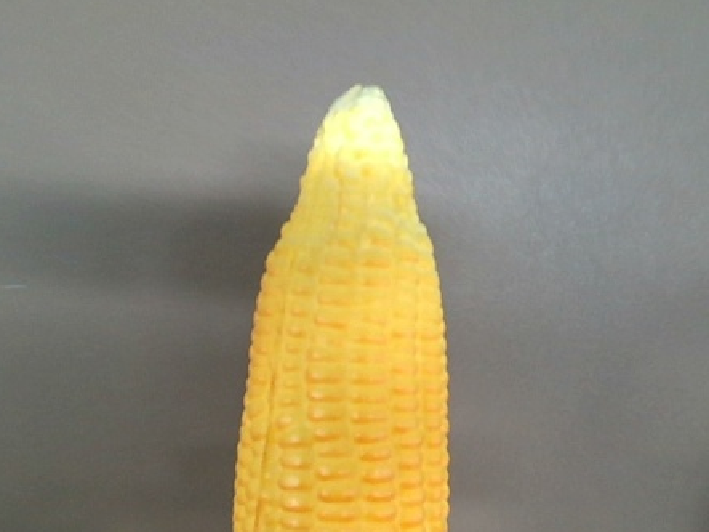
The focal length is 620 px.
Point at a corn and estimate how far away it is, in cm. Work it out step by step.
Position in the image: (341, 451)
Edges: (245, 409), (445, 409)
Apparent size = 445 − 245 = 200 px
True size ≈ 4.2 cm
Depth = focal length × true size ÷ apparent size = 620 × 4.2 ÷ 200 = 13.0 cm
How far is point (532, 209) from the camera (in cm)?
21.4
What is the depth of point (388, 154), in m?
0.134
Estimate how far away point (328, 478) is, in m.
0.123
